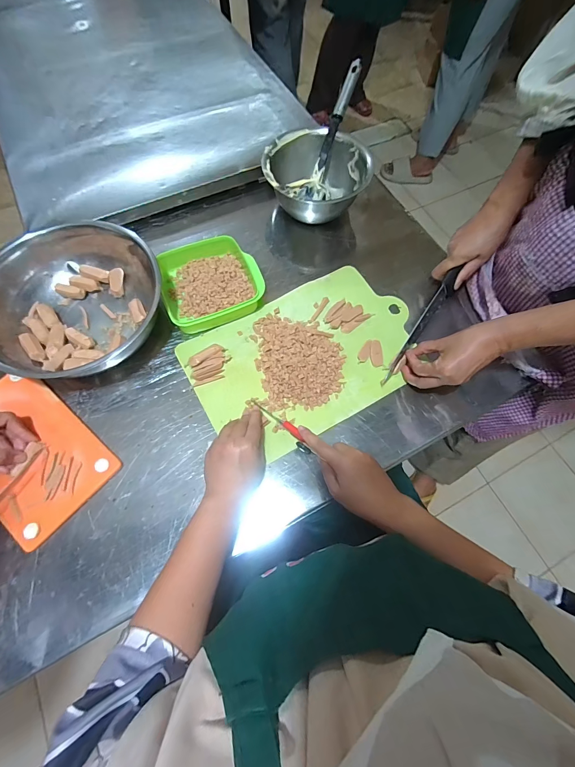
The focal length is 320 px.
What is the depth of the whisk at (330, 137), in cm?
60.8
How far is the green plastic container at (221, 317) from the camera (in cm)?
54.1
